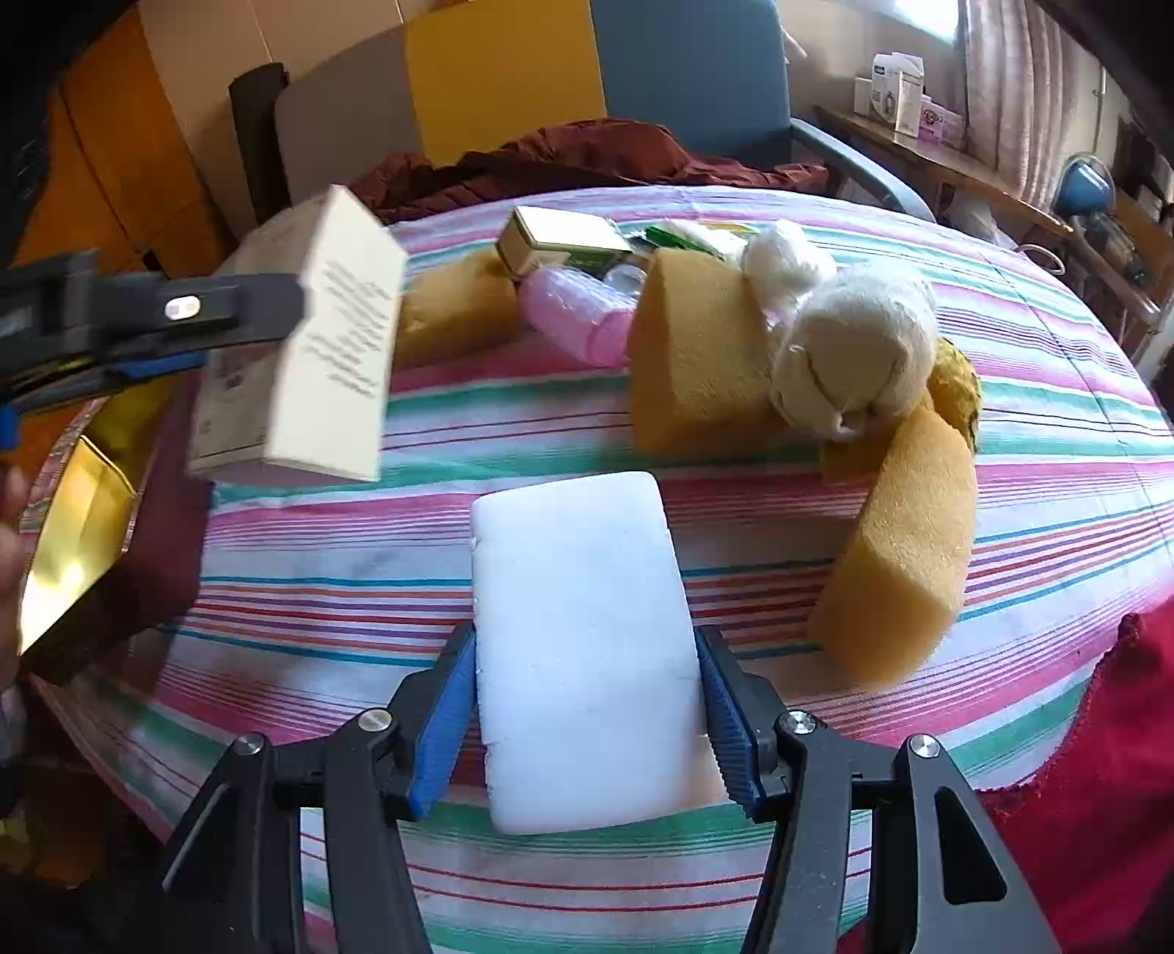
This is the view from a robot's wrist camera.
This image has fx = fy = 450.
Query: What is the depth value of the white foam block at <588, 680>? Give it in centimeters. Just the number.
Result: 10.5
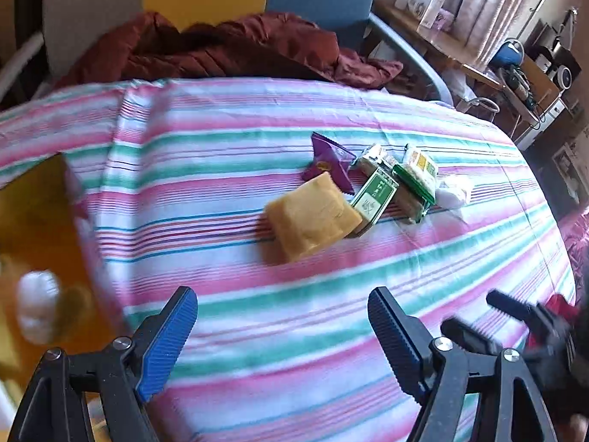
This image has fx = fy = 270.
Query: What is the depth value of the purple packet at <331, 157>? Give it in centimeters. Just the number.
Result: 25.7
